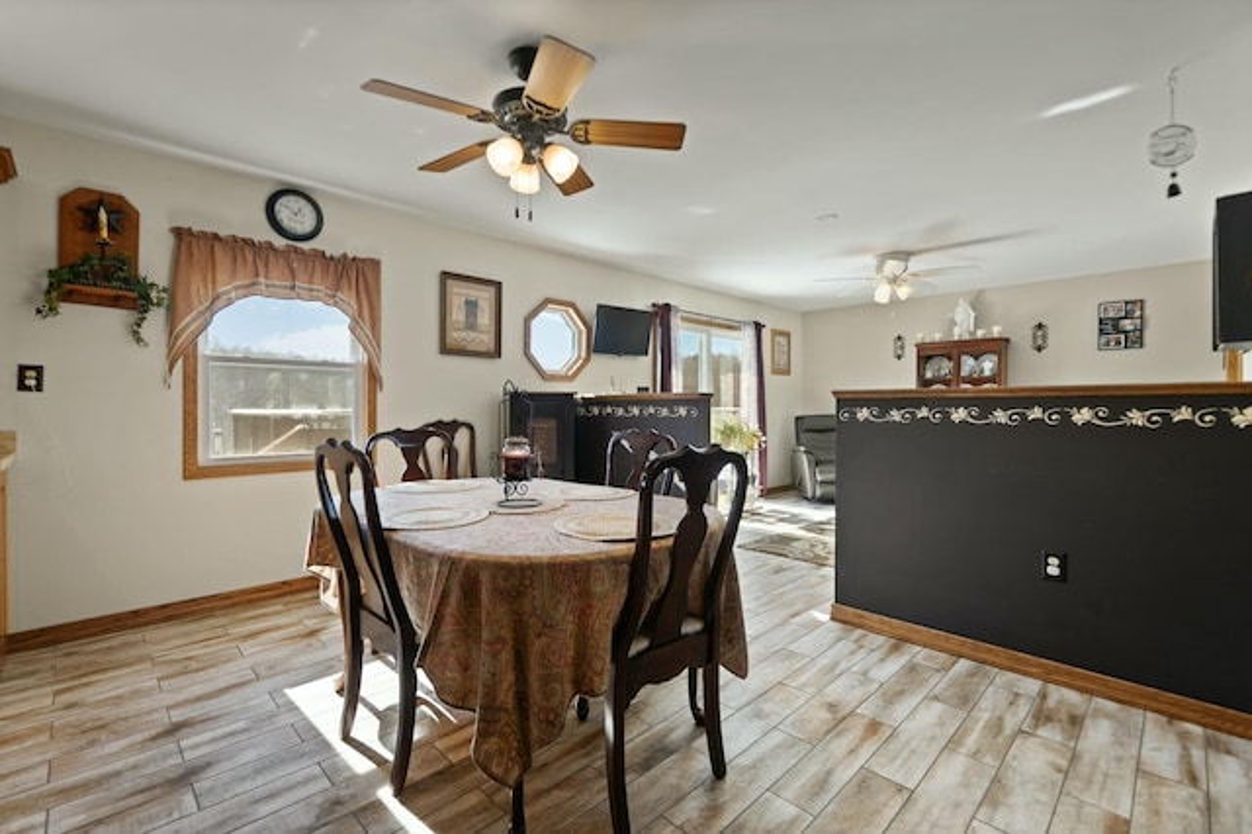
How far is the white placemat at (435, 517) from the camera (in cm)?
182.7
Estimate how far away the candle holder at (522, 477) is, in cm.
205.5
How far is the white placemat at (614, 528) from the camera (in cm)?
169.2
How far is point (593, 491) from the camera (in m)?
2.41
